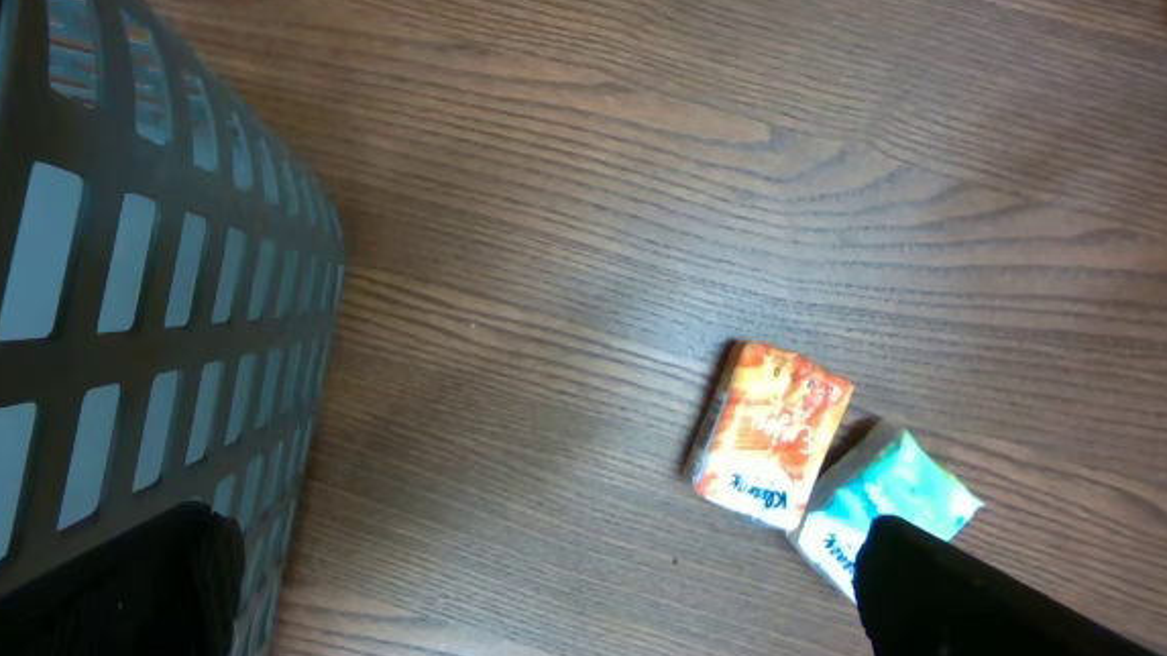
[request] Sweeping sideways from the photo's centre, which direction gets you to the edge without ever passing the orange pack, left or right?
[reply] left
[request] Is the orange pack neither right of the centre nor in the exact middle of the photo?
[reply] no
